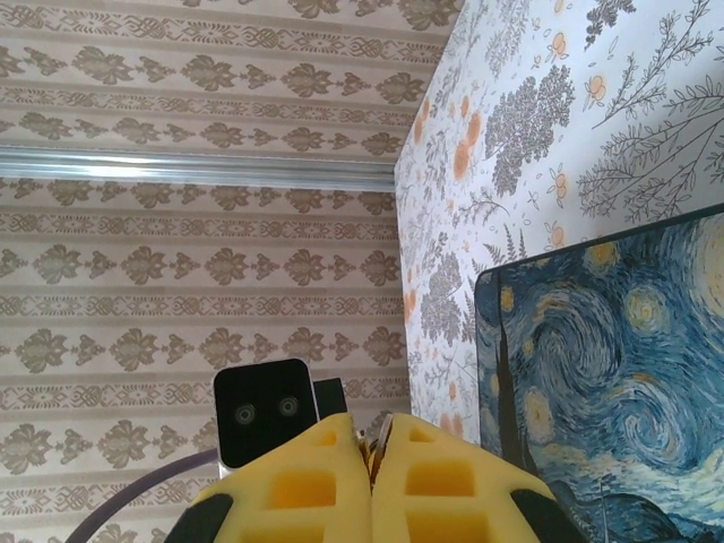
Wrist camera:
Input: Less than 20 in from the camera: is that where the spot at pixel (230,370) is? Reply YES or NO.
Output: YES.
Input: How far does the spot at pixel (484,95) lie from the point of view of this shot? Measure in inches. Leave out the unit.
Output: 16.4
Input: Is the separation between the spot at pixel (440,396) and the camera under 13 in? Reply YES or NO.
Output: NO.
Input: Give the depth of the spot at pixel (529,303) relative to the camera. Measure in inches. Leave out the unit.
Output: 7.6
Input: Depth check: which is nearer the camera, the spot at pixel (514,214) or the spot at pixel (135,325)?
Output: spot at pixel (514,214)
Input: How far does the spot at pixel (309,298) lie from the point of view of this shot? Measure in inches. Leave out the unit.
Output: 30.5
Input: Let me check the distance from the spot at pixel (529,303) to the spot at pixel (135,325). Measure in inches. Leave out the unit.
Output: 27.2
